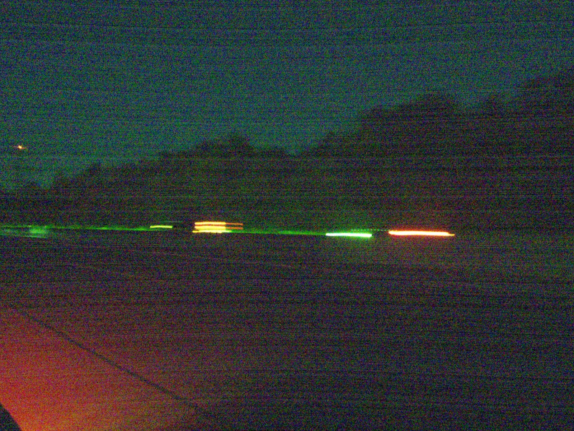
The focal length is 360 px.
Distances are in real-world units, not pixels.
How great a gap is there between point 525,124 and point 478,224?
7984mm

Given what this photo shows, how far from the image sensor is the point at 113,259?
13.7 metres

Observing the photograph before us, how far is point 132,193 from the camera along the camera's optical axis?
202ft

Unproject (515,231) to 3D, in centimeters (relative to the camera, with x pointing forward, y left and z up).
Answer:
(2823, -1719, -118)

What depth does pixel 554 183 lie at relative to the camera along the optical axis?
94.1 feet

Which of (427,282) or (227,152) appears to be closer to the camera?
(427,282)

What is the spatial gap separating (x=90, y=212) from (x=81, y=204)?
496 centimetres

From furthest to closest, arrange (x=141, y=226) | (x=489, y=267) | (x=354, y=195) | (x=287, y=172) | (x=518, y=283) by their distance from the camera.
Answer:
1. (x=141, y=226)
2. (x=287, y=172)
3. (x=354, y=195)
4. (x=489, y=267)
5. (x=518, y=283)

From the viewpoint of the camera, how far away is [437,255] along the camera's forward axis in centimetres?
1014

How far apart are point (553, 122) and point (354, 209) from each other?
54.1ft

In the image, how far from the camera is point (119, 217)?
64.8m

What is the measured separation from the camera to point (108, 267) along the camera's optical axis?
11295 mm

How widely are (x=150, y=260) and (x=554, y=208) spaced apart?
93.4 ft

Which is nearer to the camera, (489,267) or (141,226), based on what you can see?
(489,267)

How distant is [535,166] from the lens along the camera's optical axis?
25808 millimetres

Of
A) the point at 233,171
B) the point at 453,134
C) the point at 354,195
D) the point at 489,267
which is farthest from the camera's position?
the point at 233,171

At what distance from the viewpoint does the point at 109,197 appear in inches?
2735

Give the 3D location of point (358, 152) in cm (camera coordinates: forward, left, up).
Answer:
(3795, -737, 644)

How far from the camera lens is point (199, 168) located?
49875 millimetres

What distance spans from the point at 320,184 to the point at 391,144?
320 inches

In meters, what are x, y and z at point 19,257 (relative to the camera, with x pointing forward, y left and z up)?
(14.74, 11.55, -1.77)

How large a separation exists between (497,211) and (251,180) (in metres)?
25.4

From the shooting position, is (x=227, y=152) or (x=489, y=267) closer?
(x=489, y=267)
